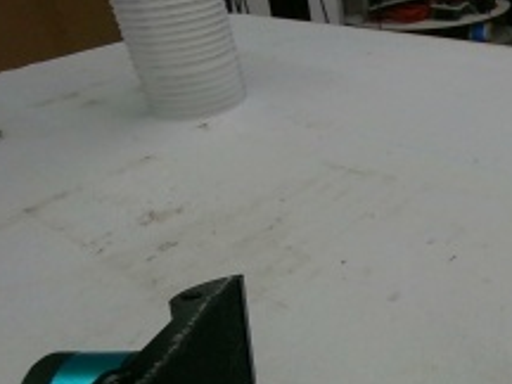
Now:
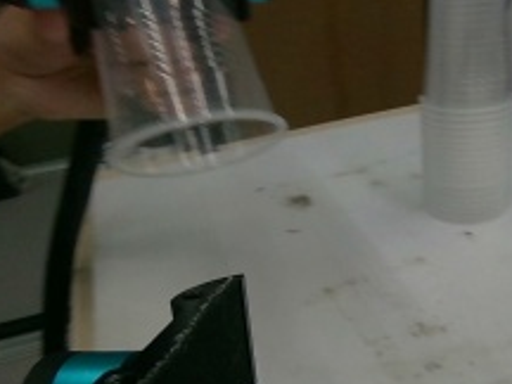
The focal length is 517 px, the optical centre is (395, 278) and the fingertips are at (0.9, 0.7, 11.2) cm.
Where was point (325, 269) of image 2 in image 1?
[25, 190]
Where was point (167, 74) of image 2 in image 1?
out of view
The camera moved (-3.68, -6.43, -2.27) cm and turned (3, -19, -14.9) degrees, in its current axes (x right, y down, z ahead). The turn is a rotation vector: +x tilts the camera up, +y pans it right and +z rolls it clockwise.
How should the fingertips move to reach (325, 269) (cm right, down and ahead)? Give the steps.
Same point in image 1: (25, 190)
Lens distortion: small
Corrected for the turn = (25, 190) rotated by (-3, 19, 14.9) degrees = (266, 171)
Disparity in y = 171 - 269 = -98 px
Pixels from centre = 171 - 278 = -107 px
Depth = (focal length · move down - pixels from centre · move ahead) / disparity = (517 · (-6.43) - (-107) · (-2.27)) / (-98) = (-3324.31 - 242.89) / (-98) = -3567.2 / (-98) = 36.4 cm
Right of the camera = (x - centre x) · depth / focal length = (325 - 395) · 36.4 / 517 = -4.9 cm
Down from the camera = (y - centre y) · depth / focal length = (269 - 278) · 36.4 / 517 = -0.6 cm
From the fingertips = (right, down, depth) - fingertips = (-4.9, -0.6, 36.4) - (0.9, 0.7, 11.2) = (-5.8, -1.3, 25.2) cm
If I closed now, would that point be between the fingertips? no
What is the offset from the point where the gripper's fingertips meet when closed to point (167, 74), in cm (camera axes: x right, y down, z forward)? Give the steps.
Same point in image 1: out of view, so can't triangulate
Depth ≈ 18.3 cm
Right of the camera = (x - centre x) · depth / focal length = (167 - 395) · 18.3 / 517 = -8.1 cm
Down from the camera = (y - centre y) · depth / focal length = (74 - 278) · 18.3 / 517 = -7.2 cm
From the fingertips = (right, down, depth) - fingertips = (-8.1, -7.2, 18.3) - (0.9, 0.7, 11.2) = (-9.0, -7.9, 7.1) cm
If I closed now, would that point be between the fingertips? no
